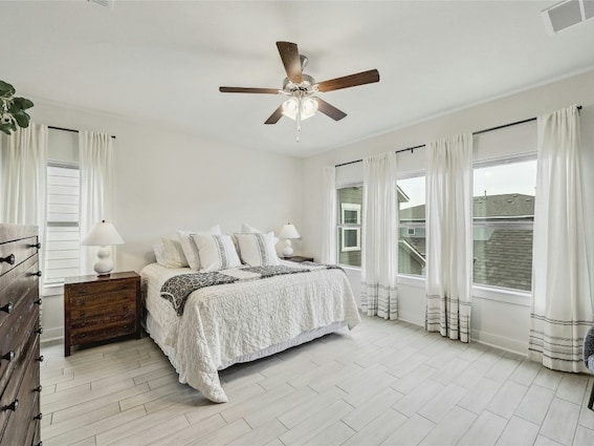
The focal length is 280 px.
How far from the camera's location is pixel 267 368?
247 centimetres

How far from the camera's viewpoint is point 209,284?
2314 mm

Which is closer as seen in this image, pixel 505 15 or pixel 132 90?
pixel 505 15

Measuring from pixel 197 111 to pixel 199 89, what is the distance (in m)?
0.54

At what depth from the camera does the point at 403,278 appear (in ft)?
12.2

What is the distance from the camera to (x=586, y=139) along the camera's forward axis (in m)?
2.44

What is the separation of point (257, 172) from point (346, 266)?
2201 millimetres

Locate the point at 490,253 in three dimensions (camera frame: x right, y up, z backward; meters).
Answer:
(2.16, -0.34, -3.10)

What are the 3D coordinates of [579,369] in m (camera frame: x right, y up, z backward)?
(2.40, -1.25, -2.38)

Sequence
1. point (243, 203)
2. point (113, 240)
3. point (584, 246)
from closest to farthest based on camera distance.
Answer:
point (584, 246)
point (113, 240)
point (243, 203)

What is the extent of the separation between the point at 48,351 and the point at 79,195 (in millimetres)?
1650

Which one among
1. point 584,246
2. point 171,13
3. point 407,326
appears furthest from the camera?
point 407,326

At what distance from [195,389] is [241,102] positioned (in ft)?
8.88

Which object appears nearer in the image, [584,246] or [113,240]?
[584,246]

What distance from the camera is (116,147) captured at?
339cm

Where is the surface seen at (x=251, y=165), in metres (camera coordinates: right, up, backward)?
(-0.76, 0.97, -4.65)

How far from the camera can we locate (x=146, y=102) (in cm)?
294

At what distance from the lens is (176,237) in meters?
3.70

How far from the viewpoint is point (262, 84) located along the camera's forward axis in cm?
258

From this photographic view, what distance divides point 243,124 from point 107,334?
9.29 ft

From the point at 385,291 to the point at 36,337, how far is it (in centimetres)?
351

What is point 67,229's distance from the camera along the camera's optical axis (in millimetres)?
3112

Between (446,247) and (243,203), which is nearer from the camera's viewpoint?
(446,247)
